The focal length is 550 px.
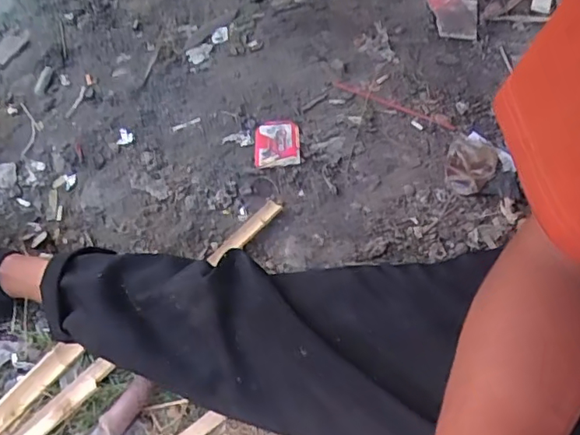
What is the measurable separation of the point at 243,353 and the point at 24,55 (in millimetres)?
985

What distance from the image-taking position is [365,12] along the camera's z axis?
117.7 centimetres

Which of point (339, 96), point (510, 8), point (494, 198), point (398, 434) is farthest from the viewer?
point (510, 8)

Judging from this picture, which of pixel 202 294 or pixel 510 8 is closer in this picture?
pixel 202 294

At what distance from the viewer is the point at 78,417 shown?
0.71m

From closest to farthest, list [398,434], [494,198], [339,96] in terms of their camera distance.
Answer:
[398,434]
[494,198]
[339,96]

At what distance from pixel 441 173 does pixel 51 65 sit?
2.747 feet

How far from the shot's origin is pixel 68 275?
71.4cm

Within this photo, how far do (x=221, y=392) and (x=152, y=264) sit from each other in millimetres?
190

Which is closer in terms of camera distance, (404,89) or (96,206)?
(96,206)

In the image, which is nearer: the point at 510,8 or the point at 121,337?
the point at 121,337

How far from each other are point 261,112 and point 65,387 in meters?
0.57

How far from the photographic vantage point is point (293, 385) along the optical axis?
1.627 feet

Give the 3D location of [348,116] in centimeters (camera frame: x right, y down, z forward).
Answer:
(10.6, -18.3, 99.9)

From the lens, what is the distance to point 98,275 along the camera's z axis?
682 millimetres

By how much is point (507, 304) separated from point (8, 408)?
0.68 metres

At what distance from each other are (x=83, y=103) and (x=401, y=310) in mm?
869

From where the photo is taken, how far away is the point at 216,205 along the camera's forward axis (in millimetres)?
898

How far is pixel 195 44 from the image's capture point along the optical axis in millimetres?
1196

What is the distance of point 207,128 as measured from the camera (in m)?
1.01

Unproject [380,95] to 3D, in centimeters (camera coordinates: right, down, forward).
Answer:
(16.8, -22.7, 102.7)

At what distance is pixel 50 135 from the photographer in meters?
1.04

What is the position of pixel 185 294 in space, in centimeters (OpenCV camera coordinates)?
(-11.1, 8.2, 58.9)
